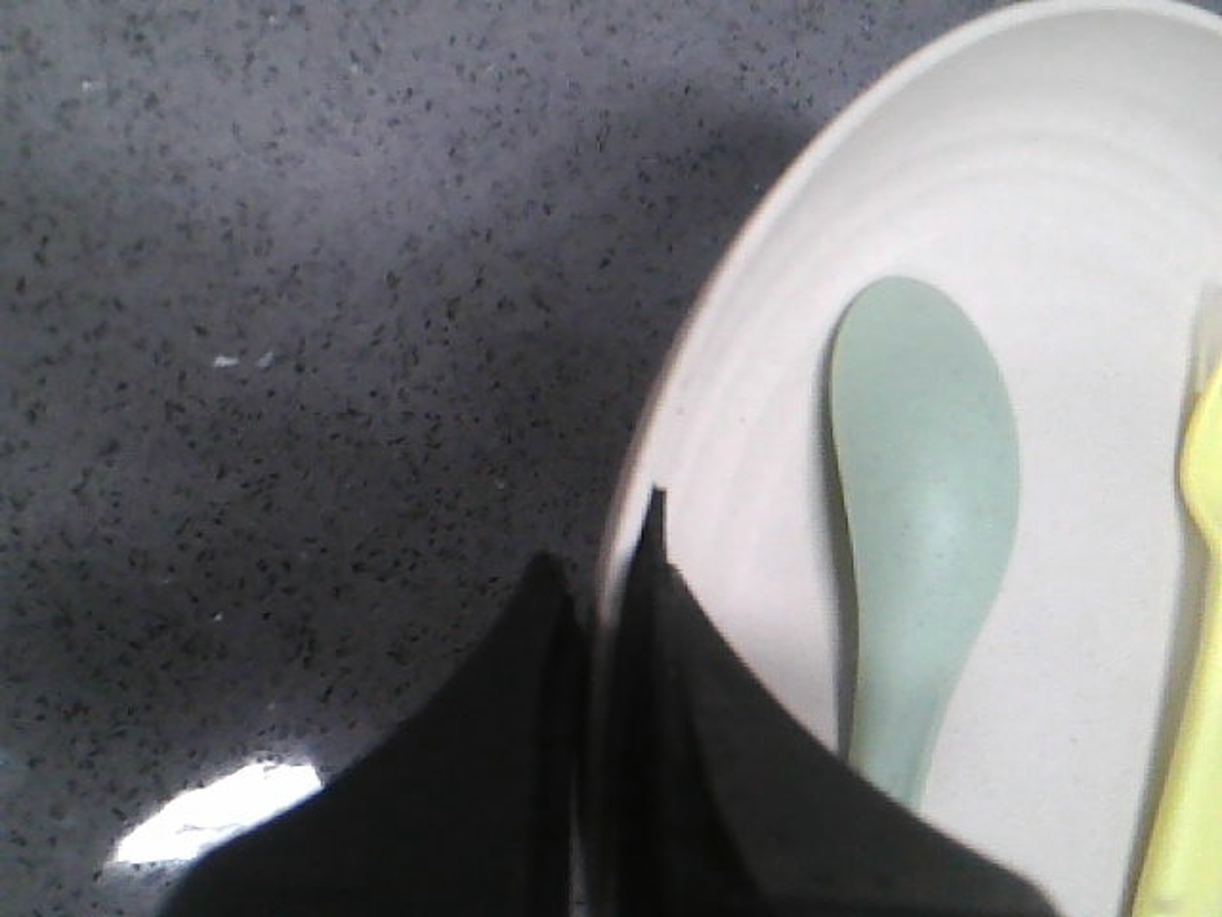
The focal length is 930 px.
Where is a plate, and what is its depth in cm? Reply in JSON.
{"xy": [1028, 167], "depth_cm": 17.9}
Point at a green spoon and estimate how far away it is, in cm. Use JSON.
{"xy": [923, 419], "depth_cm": 17.6}
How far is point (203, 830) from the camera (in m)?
0.19
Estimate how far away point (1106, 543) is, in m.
0.20
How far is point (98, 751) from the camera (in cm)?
18.4
